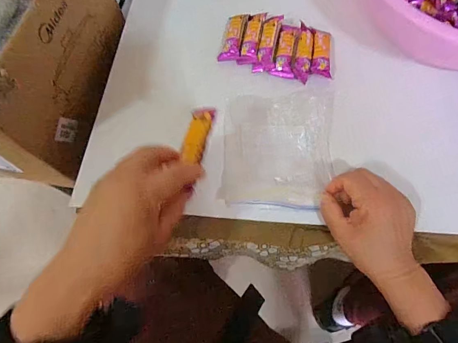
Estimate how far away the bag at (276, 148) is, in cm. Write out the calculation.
Opposite edges: (305, 88), (305, 209)
Physical size ~ 15.0 cm
Size in the image = 209 - 88 = 121 px
Focal length ~ 320 px
Depth = focal length * physical size / size in the image = 320 * 15.0 / 121 = 39.7 cm
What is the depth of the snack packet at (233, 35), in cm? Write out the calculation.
Opposite edges: (239, 14), (227, 61)
Physical size ~ 7.0 cm
Size in the image = sqrt((239 - 227)**2 + (61 - 14)**2) = 49 px
Depth = focal length * physical size / size in the image = 320 * 7.0 / 49 = 45.7 cm
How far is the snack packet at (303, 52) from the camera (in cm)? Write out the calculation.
Opposite edges: (304, 23), (299, 80)
Physical size ~ 8.0 cm
Size in the image = sqrt((304 - 299)**2 + (80 - 23)**2) = 57 px
Depth = focal length * physical size / size in the image = 320 * 8.0 / 57 = 44.9 cm
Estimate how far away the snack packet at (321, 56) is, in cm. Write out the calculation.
Opposite edges: (320, 30), (320, 75)
Physical size ~ 6.3 cm
Size in the image = 75 - 30 = 45 px
Depth = focal length * physical size / size in the image = 320 * 6.3 / 45 = 44.8 cm
